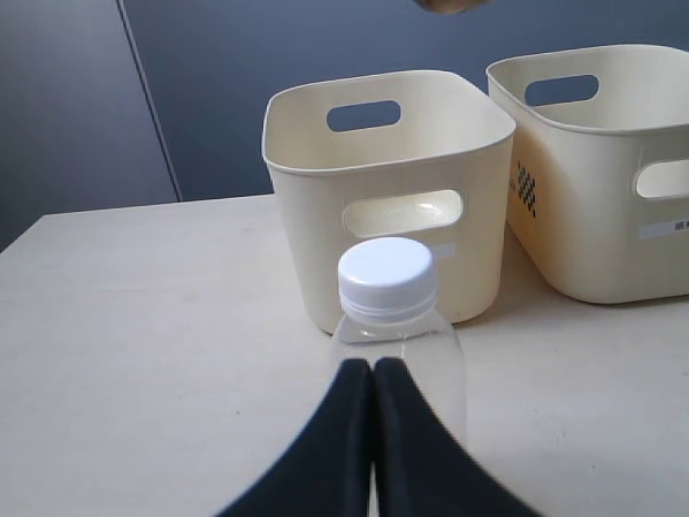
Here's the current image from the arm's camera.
1. remaining gripper advance to the bottle @ (389, 283) in millimeters?
95 mm.
